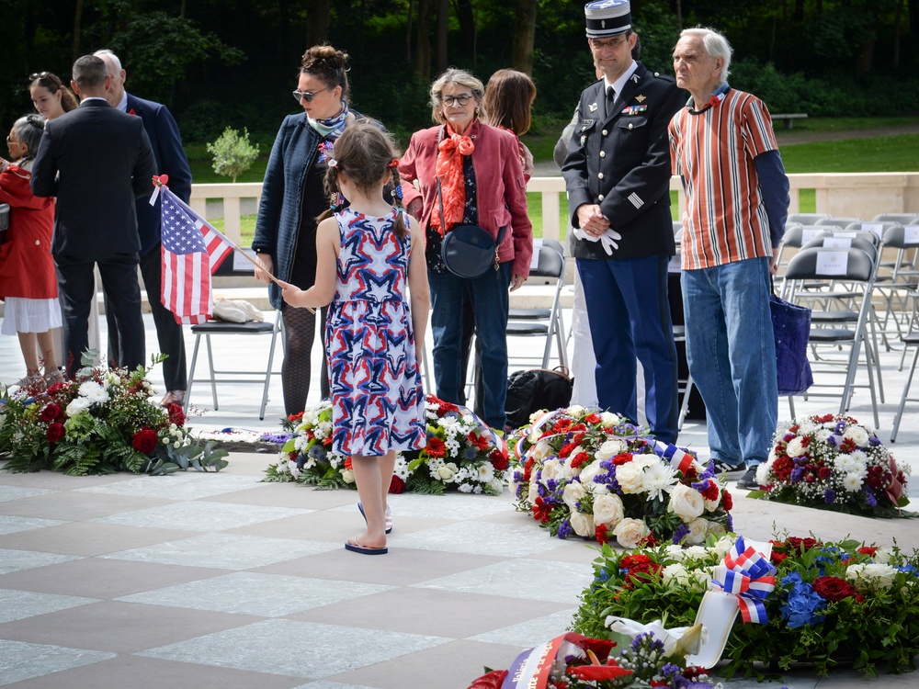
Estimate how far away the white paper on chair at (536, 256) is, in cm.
1712.7
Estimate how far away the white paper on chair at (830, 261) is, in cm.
1593.6
